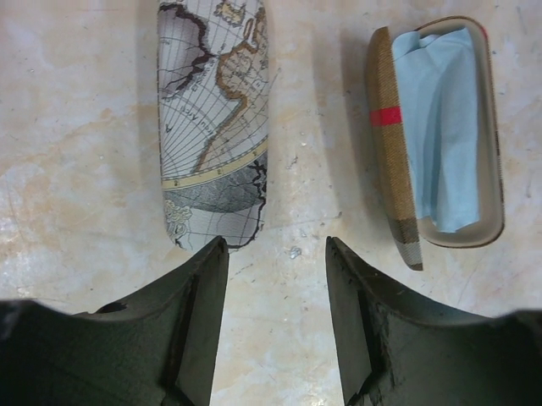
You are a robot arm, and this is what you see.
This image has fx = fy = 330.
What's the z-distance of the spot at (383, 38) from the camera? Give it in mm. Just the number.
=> 188
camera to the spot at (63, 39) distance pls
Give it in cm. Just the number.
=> 18.2
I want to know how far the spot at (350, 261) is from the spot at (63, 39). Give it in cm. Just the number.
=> 19.5
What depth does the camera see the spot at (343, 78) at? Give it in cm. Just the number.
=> 23.5
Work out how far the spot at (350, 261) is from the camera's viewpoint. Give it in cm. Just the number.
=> 11.2
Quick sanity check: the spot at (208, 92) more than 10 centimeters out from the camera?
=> Yes.
